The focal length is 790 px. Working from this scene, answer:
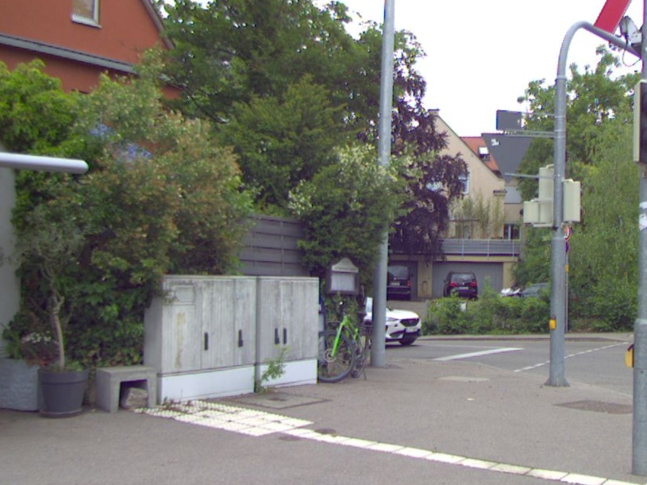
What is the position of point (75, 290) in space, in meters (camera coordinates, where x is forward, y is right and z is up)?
(8.34, -2.57, -0.49)

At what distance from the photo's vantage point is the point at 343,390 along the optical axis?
983 centimetres

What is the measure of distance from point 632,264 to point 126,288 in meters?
21.4

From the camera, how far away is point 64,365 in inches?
312

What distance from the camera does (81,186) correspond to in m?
8.46

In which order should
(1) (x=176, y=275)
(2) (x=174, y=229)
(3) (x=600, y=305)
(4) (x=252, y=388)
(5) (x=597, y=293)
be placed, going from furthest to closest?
(5) (x=597, y=293)
(3) (x=600, y=305)
(4) (x=252, y=388)
(1) (x=176, y=275)
(2) (x=174, y=229)

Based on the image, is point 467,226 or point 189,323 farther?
point 467,226

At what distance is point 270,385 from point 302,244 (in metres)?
2.39

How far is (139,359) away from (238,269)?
169cm

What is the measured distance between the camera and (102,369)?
8.31m

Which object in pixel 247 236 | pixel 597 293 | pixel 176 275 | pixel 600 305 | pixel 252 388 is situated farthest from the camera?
pixel 597 293

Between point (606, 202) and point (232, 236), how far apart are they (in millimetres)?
20143

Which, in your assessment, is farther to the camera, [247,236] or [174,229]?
[247,236]

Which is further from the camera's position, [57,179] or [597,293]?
[597,293]

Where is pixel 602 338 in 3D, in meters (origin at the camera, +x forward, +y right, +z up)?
(22.95, 8.30, -2.75)

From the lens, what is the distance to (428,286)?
48898mm

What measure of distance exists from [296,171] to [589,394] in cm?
560

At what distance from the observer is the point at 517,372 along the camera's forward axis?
44.6 ft

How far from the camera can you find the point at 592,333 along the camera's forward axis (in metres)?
23.3

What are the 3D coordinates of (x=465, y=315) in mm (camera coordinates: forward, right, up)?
(28683, 5243, -2581)

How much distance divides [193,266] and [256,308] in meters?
0.94

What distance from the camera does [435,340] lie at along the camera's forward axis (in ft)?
81.9

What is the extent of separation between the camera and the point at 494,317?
91.8 feet
